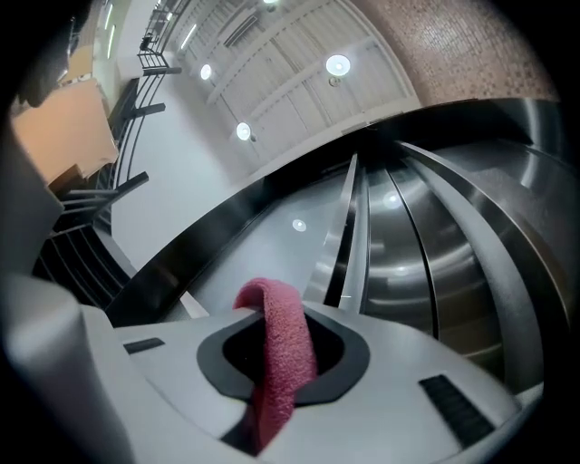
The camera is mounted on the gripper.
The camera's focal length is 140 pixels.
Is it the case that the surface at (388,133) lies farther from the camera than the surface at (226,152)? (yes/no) no
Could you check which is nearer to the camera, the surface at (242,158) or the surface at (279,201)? The surface at (279,201), by the look of it.
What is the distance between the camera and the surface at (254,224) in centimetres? 85.7 cm.
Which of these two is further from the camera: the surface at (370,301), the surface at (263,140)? It's the surface at (263,140).
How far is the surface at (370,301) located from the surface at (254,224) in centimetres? approx 78.5 cm
